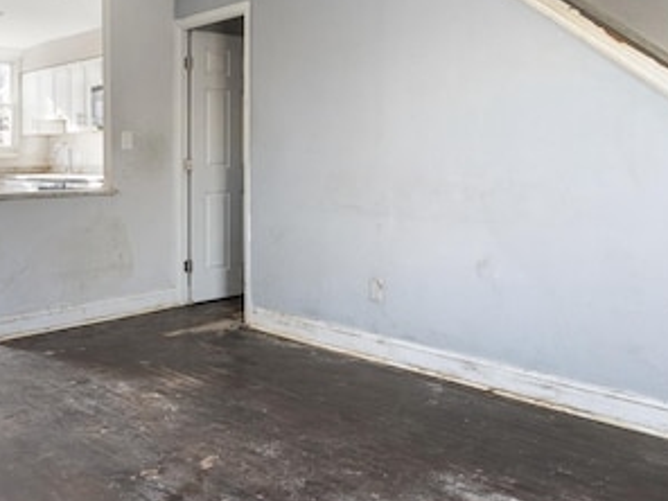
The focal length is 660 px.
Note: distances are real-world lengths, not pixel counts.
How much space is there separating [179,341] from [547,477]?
2.33m

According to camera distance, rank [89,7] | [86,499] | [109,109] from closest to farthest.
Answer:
[86,499]
[109,109]
[89,7]

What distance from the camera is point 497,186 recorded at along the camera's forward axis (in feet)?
10.3

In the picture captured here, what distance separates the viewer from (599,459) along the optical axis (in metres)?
2.53

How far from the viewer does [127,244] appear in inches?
179

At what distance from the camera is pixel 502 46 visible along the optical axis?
9.95 ft

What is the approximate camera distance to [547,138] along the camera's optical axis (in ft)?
9.68

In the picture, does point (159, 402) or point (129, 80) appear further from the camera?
point (129, 80)

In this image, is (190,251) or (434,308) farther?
(190,251)

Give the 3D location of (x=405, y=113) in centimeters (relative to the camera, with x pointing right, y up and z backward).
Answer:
(37, 73, -345)

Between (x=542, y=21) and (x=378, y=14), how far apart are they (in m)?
0.95

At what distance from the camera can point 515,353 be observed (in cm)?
317

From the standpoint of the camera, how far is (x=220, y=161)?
498 cm

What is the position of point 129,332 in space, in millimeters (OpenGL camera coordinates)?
(-1301, -505, -4179)

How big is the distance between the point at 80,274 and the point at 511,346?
2778mm

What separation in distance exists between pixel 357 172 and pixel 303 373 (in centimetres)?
113

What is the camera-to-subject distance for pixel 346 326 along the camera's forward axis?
3861mm

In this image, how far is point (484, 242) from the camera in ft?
10.5

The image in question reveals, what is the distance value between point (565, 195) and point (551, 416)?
3.11 feet

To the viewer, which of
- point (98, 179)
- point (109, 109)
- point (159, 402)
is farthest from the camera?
point (98, 179)

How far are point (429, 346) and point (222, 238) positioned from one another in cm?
220

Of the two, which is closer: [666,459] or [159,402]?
[666,459]

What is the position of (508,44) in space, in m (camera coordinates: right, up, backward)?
(0.81, 0.97, -3.01)
